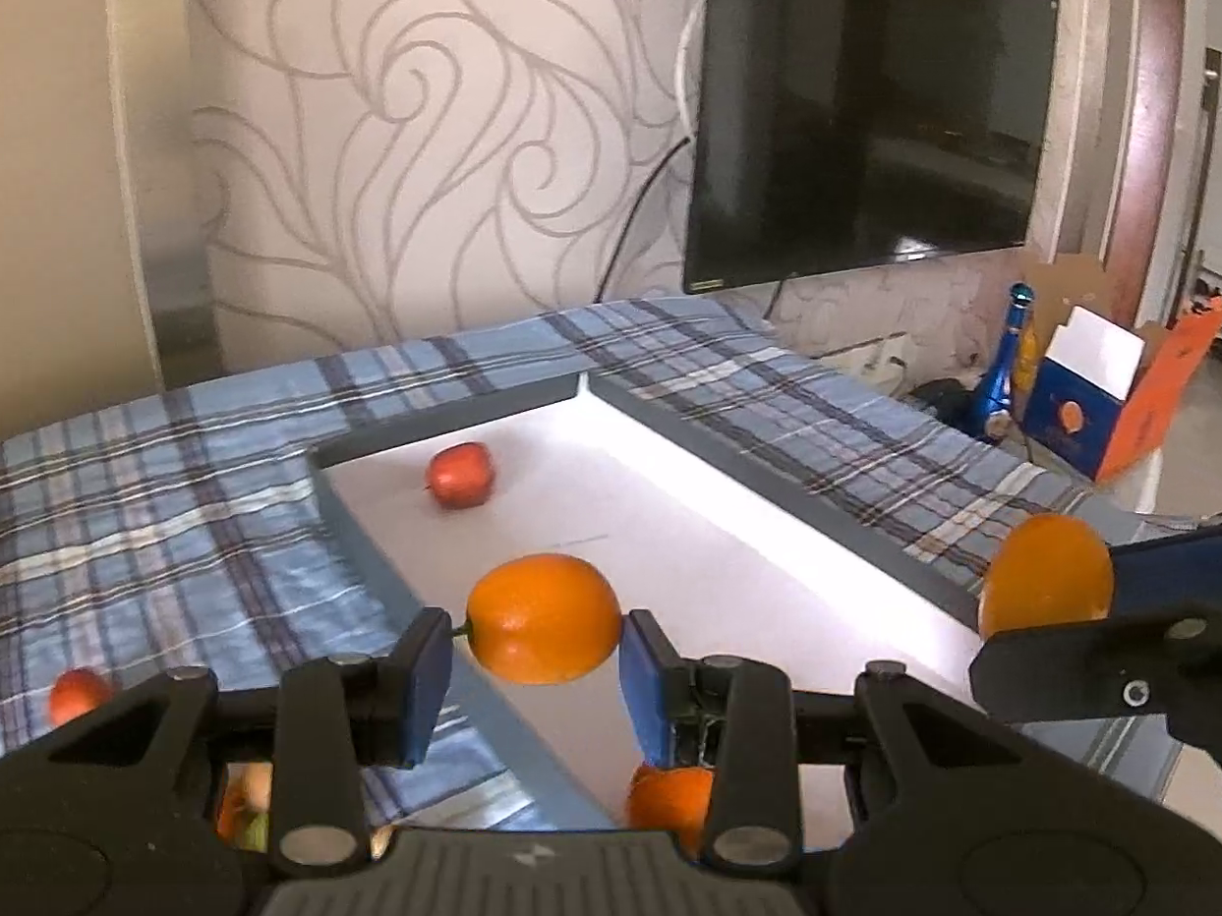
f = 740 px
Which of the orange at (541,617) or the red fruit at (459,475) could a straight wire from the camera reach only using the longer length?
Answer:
The red fruit.
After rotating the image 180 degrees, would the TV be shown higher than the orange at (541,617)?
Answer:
No.
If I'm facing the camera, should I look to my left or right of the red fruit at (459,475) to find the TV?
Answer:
Left.
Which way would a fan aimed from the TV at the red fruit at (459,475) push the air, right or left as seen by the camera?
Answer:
Left.
